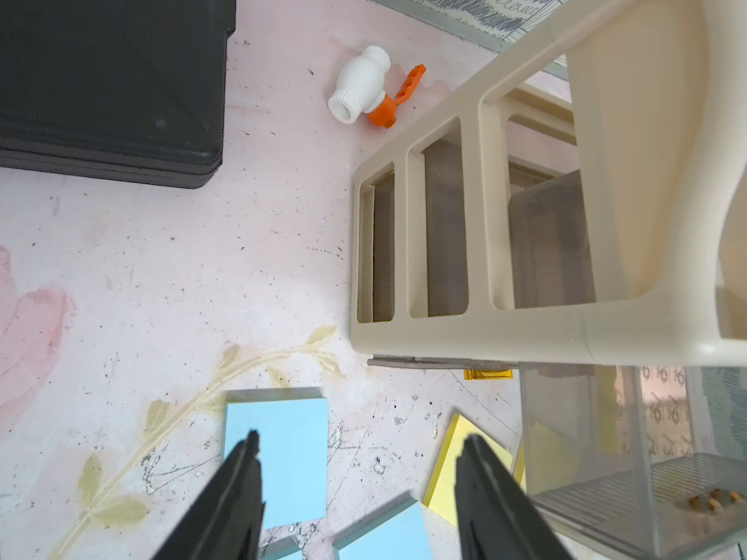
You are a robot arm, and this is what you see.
**Tell me the up/down offset of the black case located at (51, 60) relative to the end effector's line of sight in the wrist image. Reply in plain English.**
Roughly 6.5 centimeters up.

**In the camera on the hand, the white valve is how much up or down from the gripper center line? Reply in plain English.**
Just 2.3 centimeters up.

**Relative to the gripper, is the black case on the left?**
yes

**Exercise: find the lateral displacement from the fingertips to the white valve. Reply in plain English.**
Something like 0.2 centimeters left.

**What's the along-axis gap between the gripper tips and the black case? Reply in plain English.**
About 18.1 centimeters.

